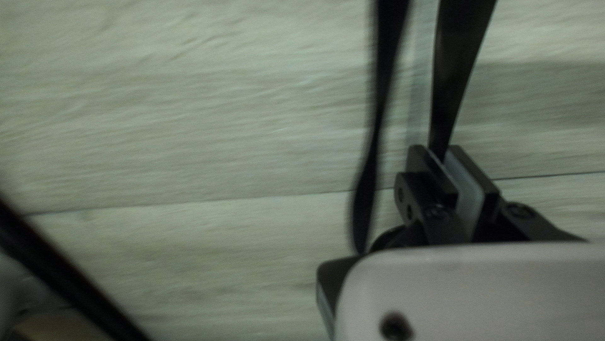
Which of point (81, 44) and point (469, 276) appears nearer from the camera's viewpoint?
point (469, 276)

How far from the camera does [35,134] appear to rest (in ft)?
0.713

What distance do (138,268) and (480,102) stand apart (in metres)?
0.321

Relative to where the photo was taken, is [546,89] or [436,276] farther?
[546,89]

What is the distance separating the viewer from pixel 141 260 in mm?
317

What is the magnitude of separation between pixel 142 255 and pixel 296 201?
159 mm

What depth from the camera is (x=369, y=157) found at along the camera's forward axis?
0.234 metres

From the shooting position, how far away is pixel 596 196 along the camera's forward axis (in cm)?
26.4

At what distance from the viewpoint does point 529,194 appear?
262 millimetres

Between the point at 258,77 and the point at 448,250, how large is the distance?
0.143 meters

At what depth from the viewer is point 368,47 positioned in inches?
7.13

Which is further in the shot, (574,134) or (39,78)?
(574,134)

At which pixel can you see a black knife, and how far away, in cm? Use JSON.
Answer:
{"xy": [378, 120], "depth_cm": 21.3}

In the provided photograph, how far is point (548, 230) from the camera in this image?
4.31 inches

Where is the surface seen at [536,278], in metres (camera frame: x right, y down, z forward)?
(0.053, 0.025, 0.076)

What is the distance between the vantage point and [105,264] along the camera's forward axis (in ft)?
1.054

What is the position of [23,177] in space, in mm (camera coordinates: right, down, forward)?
(-196, 7, 243)

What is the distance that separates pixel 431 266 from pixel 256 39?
143 millimetres
